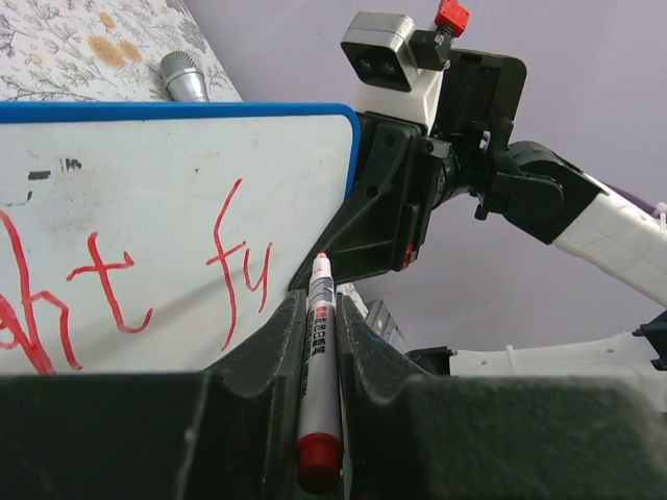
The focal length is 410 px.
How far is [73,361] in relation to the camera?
15.5cm

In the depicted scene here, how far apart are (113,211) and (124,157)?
2.0 centimetres

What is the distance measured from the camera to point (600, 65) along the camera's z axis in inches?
21.25

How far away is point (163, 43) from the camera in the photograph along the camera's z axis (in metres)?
0.537

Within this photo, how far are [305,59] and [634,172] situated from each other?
518 millimetres

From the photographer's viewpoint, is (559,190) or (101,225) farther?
(559,190)

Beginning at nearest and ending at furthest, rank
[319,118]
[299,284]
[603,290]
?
[319,118], [299,284], [603,290]

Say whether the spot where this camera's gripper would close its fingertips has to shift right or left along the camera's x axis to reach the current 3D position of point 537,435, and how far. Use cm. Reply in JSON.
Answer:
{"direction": "right", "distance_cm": 1.8}

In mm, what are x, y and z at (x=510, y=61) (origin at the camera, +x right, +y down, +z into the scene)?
(130, -135, 285)

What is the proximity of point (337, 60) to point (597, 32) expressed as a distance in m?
0.360

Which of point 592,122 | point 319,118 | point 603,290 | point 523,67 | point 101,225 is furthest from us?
point 603,290

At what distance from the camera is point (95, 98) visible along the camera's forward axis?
39.3 centimetres

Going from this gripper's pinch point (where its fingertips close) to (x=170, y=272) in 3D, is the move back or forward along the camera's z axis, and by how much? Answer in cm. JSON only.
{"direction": "forward", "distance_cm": 2.6}

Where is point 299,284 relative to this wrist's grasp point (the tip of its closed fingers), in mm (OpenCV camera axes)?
(-14, 1, 97)

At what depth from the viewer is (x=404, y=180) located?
25.7cm

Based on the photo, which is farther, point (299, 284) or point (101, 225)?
point (299, 284)

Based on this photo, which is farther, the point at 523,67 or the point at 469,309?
the point at 469,309

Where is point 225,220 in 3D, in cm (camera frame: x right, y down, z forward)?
(-4.6, -1.6, 18.9)

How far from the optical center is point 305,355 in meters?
0.109

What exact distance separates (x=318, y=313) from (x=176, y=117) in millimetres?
90

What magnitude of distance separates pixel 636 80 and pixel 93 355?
683 millimetres

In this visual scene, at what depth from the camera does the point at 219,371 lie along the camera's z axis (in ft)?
0.255

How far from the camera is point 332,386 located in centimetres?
9.7

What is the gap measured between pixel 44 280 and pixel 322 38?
627 millimetres

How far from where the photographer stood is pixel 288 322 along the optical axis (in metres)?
0.111

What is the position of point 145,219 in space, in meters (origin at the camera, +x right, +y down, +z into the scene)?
(-0.069, -0.013, 0.156)

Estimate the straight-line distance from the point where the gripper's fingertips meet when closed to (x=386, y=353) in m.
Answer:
0.061
